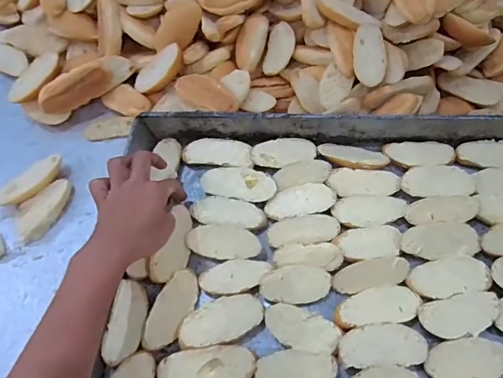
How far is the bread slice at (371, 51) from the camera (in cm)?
53.4
